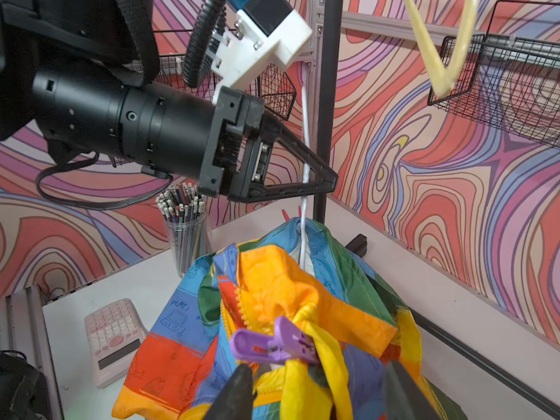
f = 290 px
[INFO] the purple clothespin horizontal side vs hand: left
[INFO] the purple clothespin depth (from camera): 0.13 metres
